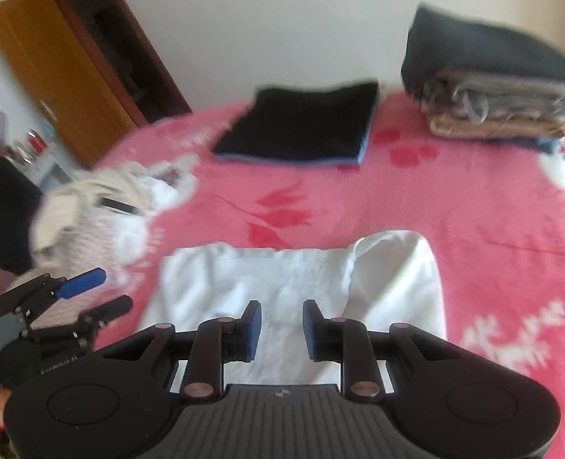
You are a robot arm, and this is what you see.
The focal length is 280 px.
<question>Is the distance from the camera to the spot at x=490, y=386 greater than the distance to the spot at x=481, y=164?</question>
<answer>nope</answer>
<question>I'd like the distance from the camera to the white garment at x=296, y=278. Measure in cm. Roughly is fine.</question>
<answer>31 cm</answer>
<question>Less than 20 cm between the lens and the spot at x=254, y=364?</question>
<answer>nope</answer>
